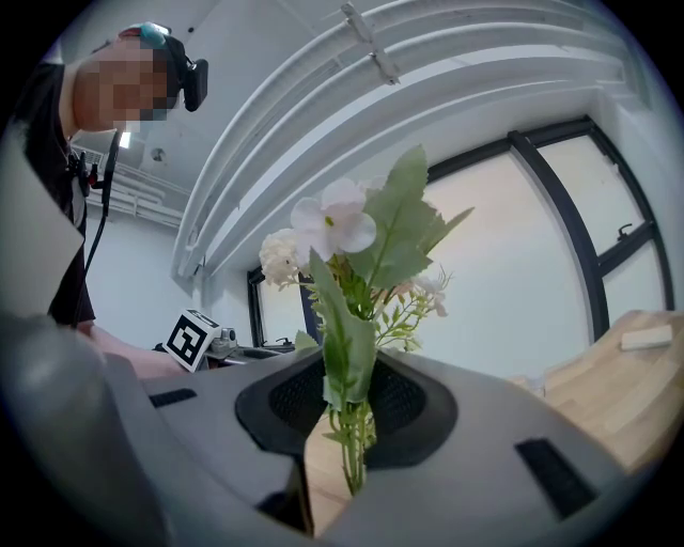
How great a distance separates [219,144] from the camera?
59.9cm

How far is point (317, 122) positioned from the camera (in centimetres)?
64.3

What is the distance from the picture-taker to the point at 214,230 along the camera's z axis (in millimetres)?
1178

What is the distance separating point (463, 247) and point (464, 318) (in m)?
0.374

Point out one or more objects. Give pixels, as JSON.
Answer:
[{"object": "stems", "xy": [354, 432]}]

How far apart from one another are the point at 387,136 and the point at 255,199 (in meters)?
0.978

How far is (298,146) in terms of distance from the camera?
784 millimetres

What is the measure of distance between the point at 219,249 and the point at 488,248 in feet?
7.553

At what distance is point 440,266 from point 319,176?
87.1 cm

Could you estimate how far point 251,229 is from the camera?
1.303m

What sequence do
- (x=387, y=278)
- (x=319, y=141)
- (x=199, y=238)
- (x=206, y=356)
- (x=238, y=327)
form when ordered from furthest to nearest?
(x=238, y=327), (x=199, y=238), (x=319, y=141), (x=206, y=356), (x=387, y=278)

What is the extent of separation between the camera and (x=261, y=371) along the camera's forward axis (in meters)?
0.067

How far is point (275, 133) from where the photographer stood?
0.650 m

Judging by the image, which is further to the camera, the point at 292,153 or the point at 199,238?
the point at 199,238

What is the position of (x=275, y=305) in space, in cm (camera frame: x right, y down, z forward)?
(-67.7, 34.3, 149.8)

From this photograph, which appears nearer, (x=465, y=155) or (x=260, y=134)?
(x=465, y=155)

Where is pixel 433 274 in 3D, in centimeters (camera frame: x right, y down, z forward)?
(48.4, 2.1, 81.1)

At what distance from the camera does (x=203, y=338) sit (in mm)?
165
